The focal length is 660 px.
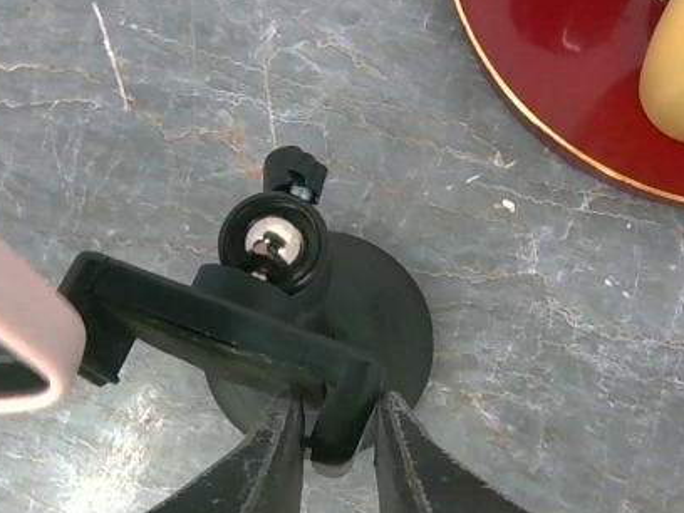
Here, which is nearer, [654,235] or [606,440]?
[606,440]

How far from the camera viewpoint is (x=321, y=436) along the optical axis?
13.0 cm

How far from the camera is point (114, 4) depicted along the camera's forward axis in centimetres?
38.1

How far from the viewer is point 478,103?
0.360 m

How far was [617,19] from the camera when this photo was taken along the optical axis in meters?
0.368

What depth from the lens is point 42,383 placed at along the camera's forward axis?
100 millimetres

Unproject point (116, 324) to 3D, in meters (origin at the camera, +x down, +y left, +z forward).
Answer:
(0.015, 0.050, 0.146)

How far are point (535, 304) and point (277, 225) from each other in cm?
20.7

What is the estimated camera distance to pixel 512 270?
0.335 m

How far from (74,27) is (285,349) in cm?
31.5

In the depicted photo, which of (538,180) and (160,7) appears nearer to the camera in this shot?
(538,180)

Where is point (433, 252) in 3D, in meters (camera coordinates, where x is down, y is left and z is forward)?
(-0.002, -0.047, 0.339)

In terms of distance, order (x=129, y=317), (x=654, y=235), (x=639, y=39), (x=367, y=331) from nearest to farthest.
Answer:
(x=129, y=317)
(x=367, y=331)
(x=654, y=235)
(x=639, y=39)

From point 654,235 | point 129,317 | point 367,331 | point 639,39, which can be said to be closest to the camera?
point 129,317

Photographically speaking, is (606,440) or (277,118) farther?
(277,118)

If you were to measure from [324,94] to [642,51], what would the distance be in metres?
0.175

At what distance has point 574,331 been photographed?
32.6 centimetres

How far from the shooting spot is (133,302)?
139mm

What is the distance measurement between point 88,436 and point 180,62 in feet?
0.673

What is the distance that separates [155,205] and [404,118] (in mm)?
140

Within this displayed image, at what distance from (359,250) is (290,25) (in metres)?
0.139

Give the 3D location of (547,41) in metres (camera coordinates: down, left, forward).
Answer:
(-0.116, -0.112, 0.365)

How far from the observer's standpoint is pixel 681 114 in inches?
12.67
